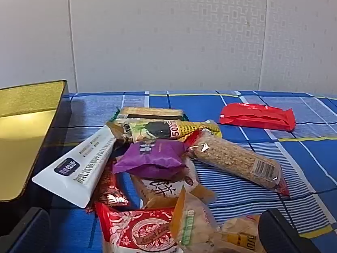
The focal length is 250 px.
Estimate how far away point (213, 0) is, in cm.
42.0
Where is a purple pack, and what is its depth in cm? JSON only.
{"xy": [152, 157], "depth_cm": 18.8}
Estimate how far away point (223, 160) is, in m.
0.229
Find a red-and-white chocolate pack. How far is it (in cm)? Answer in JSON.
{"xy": [144, 235], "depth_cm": 16.4}
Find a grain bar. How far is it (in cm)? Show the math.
Location: (241, 163)
Edge pixels: (234, 175), (245, 148)
Span in pixels = √((245 - 234)² + (175 - 148)²) = 29 px
Real span ≈ 2.8 cm
Distance = focal length × real span / span in pixels = 250 × 2.8 / 29 = 24.1 cm
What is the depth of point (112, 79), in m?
0.494
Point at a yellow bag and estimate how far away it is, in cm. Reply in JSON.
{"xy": [221, 243], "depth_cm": 13.1}
